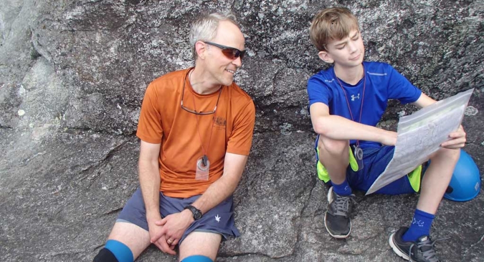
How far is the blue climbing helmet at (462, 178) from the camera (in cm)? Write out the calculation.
Edge pixels: (466, 151), (448, 199)
True size ≈ 31.0 cm
Size in the image = √((466 - 448)² + (199 - 151)²) = 51 px
Focal length ≈ 440 px
Depth = focal length × true size / size in the image = 440 × 31.0 / 51 = 267.5 cm
